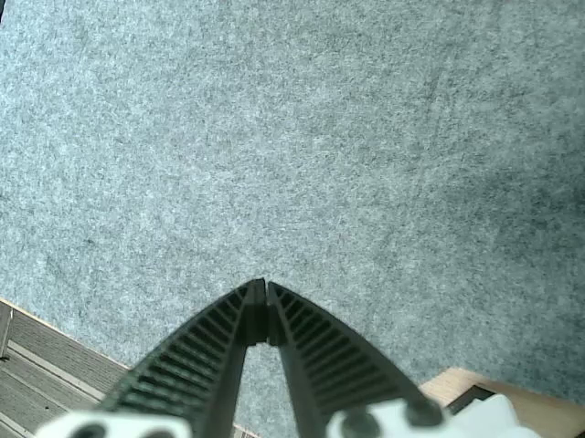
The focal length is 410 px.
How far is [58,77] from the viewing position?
33.8 cm

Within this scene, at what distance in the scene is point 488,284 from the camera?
8.77 inches

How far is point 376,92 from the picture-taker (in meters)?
0.248

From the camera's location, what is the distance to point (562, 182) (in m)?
0.213

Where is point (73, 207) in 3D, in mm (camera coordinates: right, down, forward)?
(-172, -10, 328)

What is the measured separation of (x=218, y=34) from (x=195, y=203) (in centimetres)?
11.9

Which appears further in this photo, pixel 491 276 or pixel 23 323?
pixel 23 323

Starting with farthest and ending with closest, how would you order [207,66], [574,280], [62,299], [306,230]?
[62,299] > [207,66] > [306,230] > [574,280]

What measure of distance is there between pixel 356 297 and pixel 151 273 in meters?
0.150

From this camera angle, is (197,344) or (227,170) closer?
(197,344)

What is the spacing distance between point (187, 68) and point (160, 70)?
2.3cm

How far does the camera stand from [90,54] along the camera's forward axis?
327 mm

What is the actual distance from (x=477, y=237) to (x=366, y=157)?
0.254 feet

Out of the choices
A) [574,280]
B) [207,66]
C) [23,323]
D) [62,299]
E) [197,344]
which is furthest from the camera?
[23,323]

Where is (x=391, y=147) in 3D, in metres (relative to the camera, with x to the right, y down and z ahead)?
(0.060, -0.043, 0.244)

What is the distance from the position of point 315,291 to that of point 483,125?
0.135m

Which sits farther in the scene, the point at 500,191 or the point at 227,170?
the point at 227,170

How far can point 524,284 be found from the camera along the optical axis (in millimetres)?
218

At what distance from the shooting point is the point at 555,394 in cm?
21.0

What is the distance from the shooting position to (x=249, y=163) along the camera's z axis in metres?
0.276

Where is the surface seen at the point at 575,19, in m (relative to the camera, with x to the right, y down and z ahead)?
(0.148, -0.104, 0.212)

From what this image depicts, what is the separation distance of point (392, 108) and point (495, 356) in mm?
149

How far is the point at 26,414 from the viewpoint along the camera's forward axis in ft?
3.976
